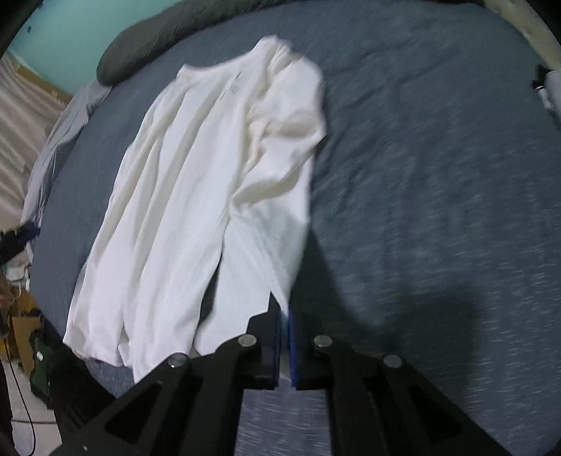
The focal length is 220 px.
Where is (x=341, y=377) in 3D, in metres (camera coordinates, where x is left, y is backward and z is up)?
(-0.020, -0.060, -0.048)

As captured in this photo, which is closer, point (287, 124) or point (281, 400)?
point (281, 400)

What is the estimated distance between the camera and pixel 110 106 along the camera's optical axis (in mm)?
667

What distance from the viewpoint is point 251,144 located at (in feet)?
0.898

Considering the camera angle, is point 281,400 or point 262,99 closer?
point 281,400

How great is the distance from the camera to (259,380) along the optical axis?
0.066 meters

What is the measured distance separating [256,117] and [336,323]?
27.0 cm

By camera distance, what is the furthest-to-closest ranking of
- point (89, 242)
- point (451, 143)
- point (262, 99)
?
point (89, 242) → point (262, 99) → point (451, 143)

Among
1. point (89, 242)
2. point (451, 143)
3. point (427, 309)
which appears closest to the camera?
point (427, 309)

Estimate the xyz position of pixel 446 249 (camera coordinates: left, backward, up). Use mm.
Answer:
(-151, -164, -18)

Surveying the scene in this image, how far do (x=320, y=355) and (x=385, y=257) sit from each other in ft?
0.446

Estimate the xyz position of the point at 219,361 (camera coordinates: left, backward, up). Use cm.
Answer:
(2.2, -6.7, -4.7)

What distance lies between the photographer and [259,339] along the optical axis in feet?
0.278

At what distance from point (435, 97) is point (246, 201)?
0.300 m

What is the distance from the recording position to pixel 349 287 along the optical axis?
18.3 cm

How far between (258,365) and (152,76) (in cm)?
89.8

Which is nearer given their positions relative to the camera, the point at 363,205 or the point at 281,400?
the point at 281,400

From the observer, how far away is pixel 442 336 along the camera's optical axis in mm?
137

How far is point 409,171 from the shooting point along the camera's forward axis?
0.208m

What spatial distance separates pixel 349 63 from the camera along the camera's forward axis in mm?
299

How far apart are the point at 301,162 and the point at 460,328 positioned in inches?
9.17

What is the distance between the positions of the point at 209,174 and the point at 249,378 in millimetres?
258

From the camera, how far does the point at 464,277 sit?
15.1cm
